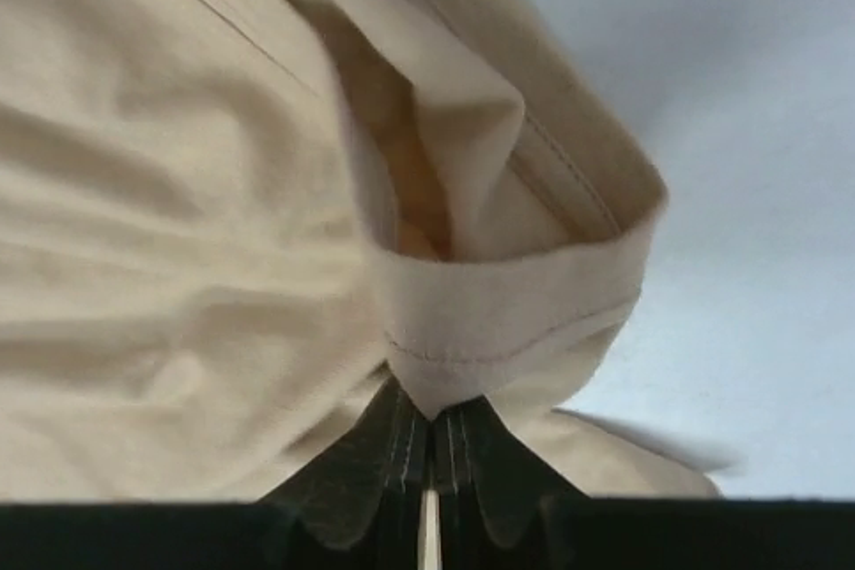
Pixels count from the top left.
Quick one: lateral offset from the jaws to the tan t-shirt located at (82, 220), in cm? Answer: Estimate: 8.9 centimeters to the left.
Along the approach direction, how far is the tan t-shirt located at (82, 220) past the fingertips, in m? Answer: Roughly 0.048 meters.
